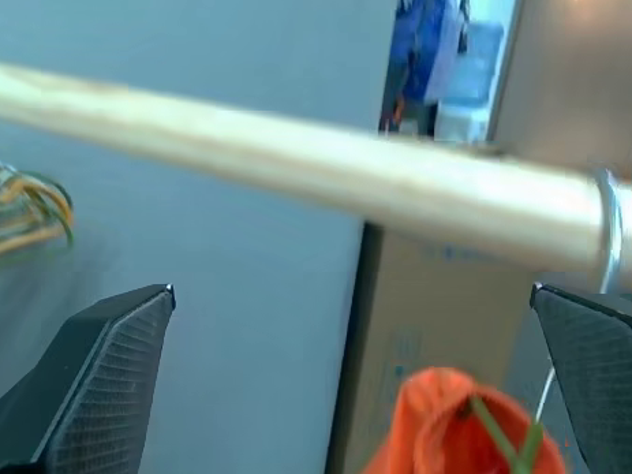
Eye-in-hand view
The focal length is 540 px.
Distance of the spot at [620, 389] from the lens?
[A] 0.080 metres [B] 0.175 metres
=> [A]
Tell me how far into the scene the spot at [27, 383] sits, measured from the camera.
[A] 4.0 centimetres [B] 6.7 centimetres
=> [B]
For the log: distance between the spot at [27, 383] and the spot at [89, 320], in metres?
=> 0.014 metres
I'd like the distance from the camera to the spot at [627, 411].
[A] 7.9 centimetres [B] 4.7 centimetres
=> [A]
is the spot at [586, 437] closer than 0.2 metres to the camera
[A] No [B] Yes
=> [B]
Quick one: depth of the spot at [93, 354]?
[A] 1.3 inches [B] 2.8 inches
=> [B]
